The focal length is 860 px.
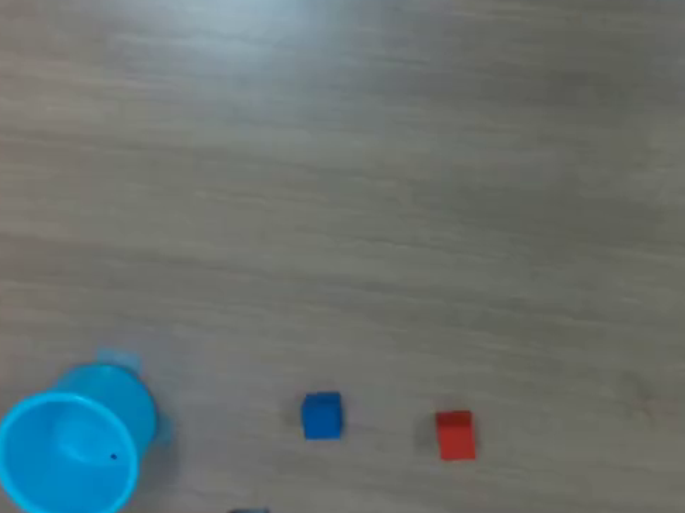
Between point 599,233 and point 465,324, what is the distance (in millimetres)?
112

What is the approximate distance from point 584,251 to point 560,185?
50mm

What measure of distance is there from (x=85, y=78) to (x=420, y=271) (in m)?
0.27

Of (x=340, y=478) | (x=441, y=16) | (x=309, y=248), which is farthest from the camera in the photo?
(x=340, y=478)

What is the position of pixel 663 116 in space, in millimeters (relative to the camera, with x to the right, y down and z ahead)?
(210, -92, 567)

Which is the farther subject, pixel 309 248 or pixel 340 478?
pixel 340 478

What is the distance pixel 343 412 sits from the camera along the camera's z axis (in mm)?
642

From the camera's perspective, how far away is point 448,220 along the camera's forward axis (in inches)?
23.49

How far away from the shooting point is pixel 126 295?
62.9 centimetres

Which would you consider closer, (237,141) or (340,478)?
(237,141)

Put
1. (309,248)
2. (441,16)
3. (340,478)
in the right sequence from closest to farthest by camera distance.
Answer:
(441,16) → (309,248) → (340,478)

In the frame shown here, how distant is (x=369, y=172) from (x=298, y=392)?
6.85 inches

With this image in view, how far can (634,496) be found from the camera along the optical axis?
644mm

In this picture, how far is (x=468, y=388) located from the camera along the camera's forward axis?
630 mm

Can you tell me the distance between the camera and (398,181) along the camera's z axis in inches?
23.28

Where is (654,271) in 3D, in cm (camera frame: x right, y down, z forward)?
(21.4, 1.0, 59.6)

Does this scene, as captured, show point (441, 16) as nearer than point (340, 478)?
Yes

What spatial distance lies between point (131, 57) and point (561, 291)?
0.34 meters

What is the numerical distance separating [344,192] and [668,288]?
0.23 m

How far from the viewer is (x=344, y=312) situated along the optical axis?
0.62m

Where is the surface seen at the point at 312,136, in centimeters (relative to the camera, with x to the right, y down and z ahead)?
(-2.1, -8.3, 58.7)

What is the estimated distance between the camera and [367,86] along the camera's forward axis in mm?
575

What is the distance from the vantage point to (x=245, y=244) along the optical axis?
61.2 centimetres
